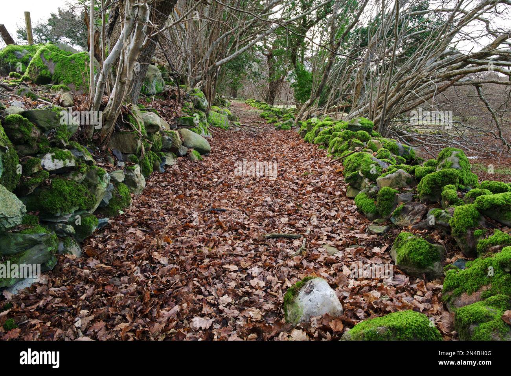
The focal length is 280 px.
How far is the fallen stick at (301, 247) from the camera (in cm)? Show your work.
Edge pixels: (306, 237), (294, 256)
Actual size ≈ 34.5 cm
Size in pixels = √((306 − 294)² + (256 − 237)²) = 22 px
Depth = focal length × actual size ÷ size in pixels = 280 × 34.5 ÷ 22 = 439.1 cm
